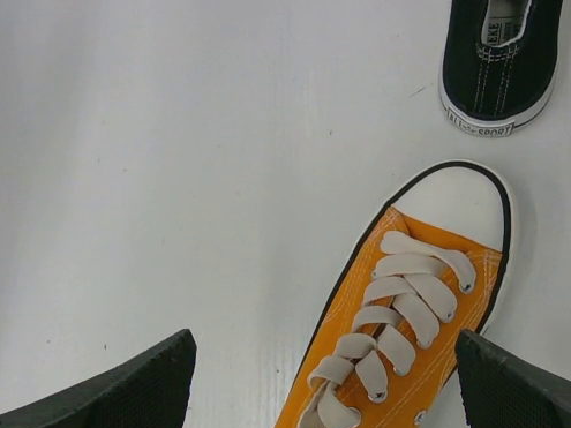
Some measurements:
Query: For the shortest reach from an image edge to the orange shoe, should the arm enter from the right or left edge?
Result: right
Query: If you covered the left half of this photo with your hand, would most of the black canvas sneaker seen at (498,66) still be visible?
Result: yes
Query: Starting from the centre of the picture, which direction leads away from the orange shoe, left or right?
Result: left
